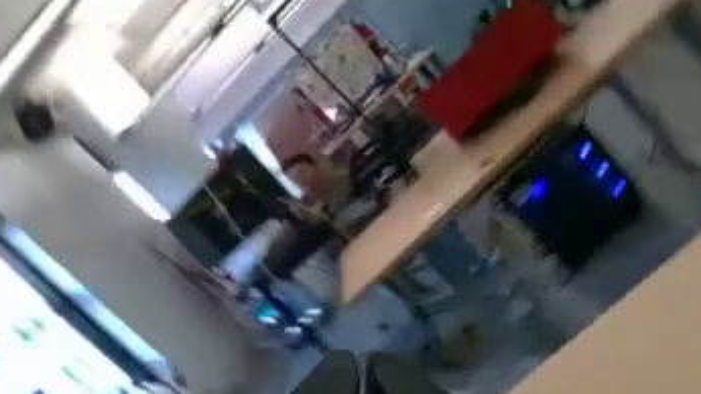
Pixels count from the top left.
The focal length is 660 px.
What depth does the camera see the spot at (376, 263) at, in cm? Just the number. 239.8
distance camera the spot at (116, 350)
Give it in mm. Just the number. 4684
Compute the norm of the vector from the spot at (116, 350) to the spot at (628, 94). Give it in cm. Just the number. 372.5
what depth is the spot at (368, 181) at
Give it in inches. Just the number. 134.8
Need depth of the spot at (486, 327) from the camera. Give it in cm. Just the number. 326.8
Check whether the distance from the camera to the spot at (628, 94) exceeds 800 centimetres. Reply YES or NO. NO.
